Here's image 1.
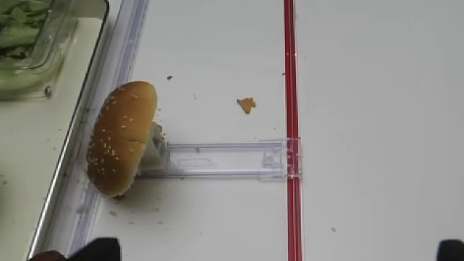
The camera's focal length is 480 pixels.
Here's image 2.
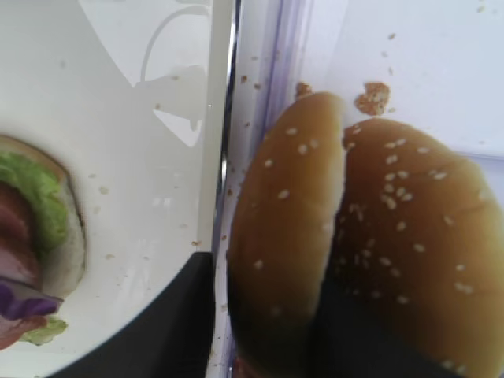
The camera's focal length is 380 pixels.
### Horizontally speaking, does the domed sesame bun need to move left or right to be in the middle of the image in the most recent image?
left

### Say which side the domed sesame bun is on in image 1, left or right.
left

